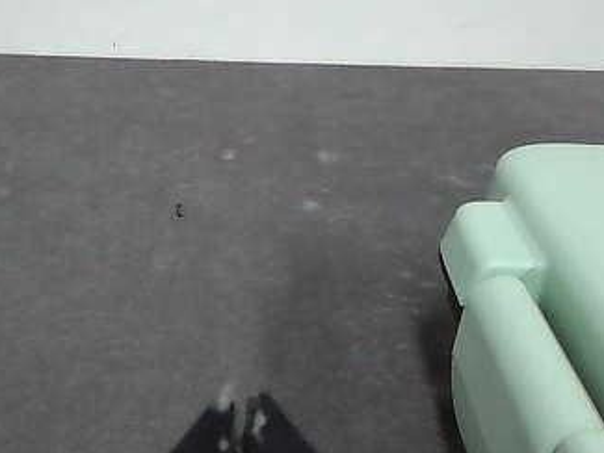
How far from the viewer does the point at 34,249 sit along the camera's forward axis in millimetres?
423

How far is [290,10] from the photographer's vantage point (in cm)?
69.9

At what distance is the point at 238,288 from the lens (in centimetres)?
40.6

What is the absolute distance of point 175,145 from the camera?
55.0 centimetres

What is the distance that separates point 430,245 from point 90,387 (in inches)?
7.94

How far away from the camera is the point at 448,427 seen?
0.33 metres

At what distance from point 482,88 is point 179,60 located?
0.818 ft

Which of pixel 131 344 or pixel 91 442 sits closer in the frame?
pixel 91 442

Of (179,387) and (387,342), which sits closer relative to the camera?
(179,387)

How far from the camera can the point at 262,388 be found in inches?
13.45

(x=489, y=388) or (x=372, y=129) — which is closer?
(x=489, y=388)

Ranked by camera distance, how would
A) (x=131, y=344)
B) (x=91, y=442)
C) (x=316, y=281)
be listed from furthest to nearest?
(x=316, y=281) → (x=131, y=344) → (x=91, y=442)

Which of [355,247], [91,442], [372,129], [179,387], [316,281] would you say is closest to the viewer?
[91,442]

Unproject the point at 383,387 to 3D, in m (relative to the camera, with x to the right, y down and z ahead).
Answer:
(0.033, 0.066, 0.349)

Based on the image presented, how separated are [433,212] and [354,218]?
48mm

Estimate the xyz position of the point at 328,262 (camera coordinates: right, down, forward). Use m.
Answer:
(0.013, 0.019, 0.433)

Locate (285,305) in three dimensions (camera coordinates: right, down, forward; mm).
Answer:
(-8, 37, 396)

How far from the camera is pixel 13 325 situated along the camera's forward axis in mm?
364

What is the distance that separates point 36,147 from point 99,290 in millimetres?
177

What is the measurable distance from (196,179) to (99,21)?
252mm

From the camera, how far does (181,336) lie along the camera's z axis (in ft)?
1.21

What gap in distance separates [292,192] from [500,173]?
17.9 centimetres

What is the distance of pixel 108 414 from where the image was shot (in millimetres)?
320
